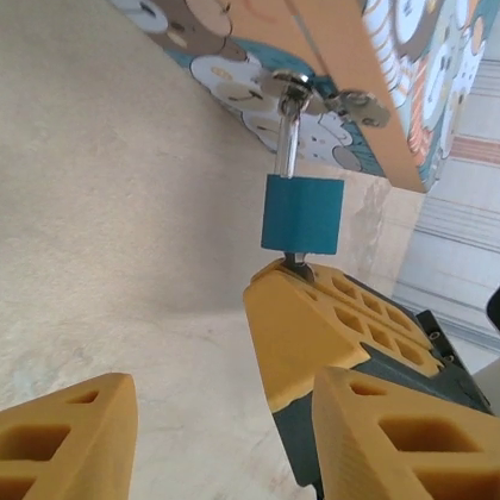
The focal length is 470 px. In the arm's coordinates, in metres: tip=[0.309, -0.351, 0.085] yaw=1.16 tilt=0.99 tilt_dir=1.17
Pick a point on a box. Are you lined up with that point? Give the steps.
Box: pixel (386, 19)
Going straight down, the gripper lands at: (18, 291)
Error right in the image: about 0.047 m
Error up in the image: about 0.067 m
Image right, in the arm's axes = (cos(yaw), sin(yaw)) = (cos(1.16), sin(1.16)) = (0.399, 0.917)
Image up, in the arm's axes = (-sin(yaw), cos(yaw)) = (-0.917, 0.399)
Move = error right * image right + error up * image up = 0.047 * (0.399, 0.917) + 0.067 * (-0.917, 0.399) = (-0.043, 0.070) m
New position = tip + move = (0.309, -0.351) + (-0.043, 0.070) = (0.266, -0.281) m
Distance to move = sqrt((-0.043)^2 + 0.070^2) = 0.082 m
Lined up (within 0.02 m)? 0.082 >= 0.02, so no
